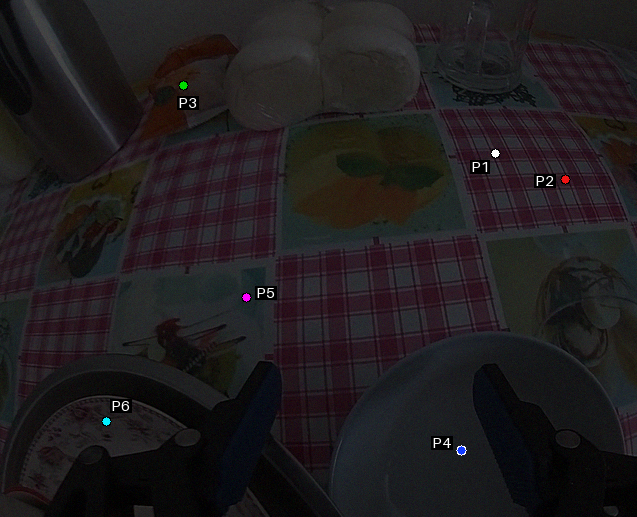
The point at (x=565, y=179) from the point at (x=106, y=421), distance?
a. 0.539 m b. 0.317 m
b

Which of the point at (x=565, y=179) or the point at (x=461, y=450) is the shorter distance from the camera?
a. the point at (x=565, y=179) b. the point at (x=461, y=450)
b

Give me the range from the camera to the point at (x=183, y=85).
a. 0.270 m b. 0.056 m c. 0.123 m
a

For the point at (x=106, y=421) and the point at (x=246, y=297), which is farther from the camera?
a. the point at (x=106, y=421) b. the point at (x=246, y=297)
b

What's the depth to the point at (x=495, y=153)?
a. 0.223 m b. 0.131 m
a

